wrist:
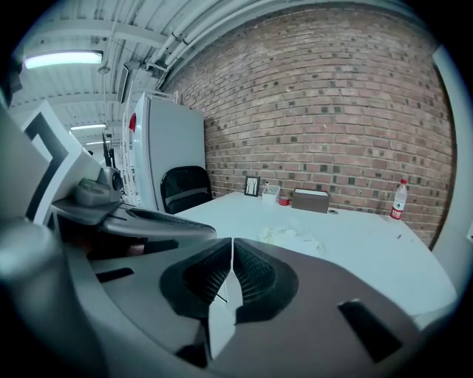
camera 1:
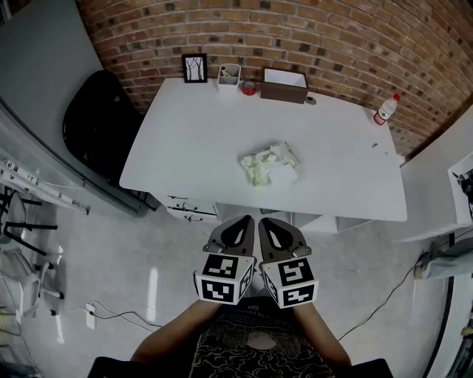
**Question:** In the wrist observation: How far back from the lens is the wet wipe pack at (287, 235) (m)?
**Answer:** It's roughly 0.28 m from the lens.

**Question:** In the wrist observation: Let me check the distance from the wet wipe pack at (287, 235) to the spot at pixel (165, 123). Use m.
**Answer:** Somewhere around 0.94 m.

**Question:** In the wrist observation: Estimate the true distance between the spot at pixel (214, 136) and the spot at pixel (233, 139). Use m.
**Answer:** It comes to 0.24 m.

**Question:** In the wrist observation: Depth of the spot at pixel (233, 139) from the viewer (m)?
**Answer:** I'd say 0.87 m.

